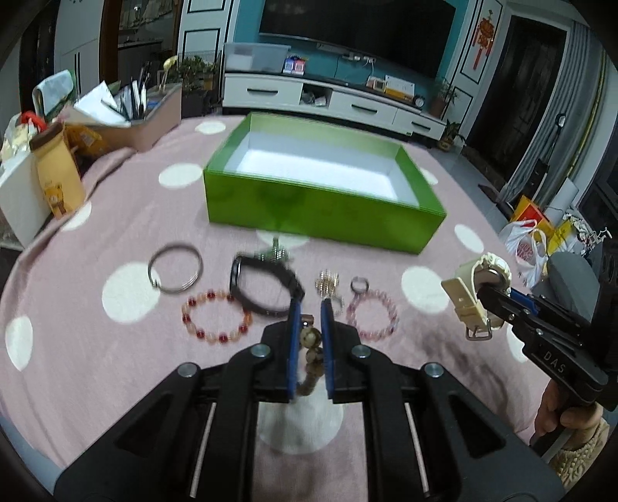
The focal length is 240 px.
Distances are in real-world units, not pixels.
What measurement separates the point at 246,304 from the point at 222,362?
0.06m

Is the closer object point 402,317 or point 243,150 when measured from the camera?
point 402,317

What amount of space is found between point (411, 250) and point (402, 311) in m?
0.09

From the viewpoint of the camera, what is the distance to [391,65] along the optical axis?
1644mm

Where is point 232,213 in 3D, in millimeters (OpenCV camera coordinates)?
(-86, -36, 256)

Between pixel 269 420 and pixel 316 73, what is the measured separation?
2280 millimetres

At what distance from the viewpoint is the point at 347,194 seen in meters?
0.23

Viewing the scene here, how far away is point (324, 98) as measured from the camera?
1.70 m

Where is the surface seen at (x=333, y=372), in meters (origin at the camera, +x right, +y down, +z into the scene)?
(0.008, 0.042, 0.070)

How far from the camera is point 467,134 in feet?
7.29

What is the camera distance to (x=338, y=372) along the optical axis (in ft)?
0.23

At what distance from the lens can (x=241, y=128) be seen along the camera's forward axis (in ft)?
1.04

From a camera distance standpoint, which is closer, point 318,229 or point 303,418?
point 303,418

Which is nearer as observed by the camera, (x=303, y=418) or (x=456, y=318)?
(x=303, y=418)

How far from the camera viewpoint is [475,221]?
0.41 meters

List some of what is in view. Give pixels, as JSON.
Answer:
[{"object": "pale pink bead bracelet", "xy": [373, 315]}, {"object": "silver wire bangle", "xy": [176, 272]}, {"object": "small gold ring", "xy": [328, 284]}, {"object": "black band watch", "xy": [267, 286]}]

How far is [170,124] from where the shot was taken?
416 mm

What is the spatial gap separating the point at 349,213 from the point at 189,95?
1772 mm
